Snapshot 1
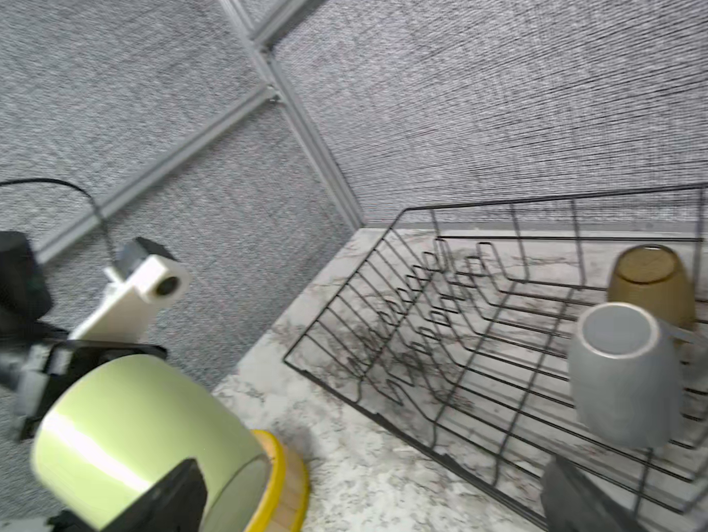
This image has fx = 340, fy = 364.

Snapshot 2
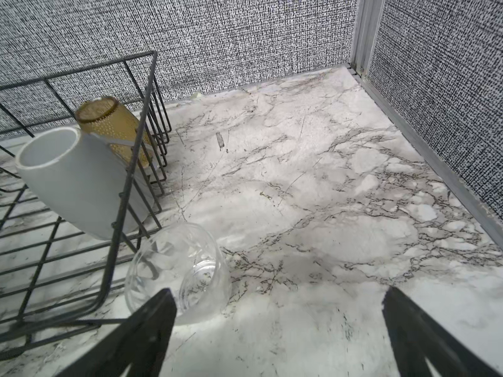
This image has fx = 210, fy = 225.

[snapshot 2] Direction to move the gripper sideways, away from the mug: right.
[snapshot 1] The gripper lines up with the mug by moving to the right.
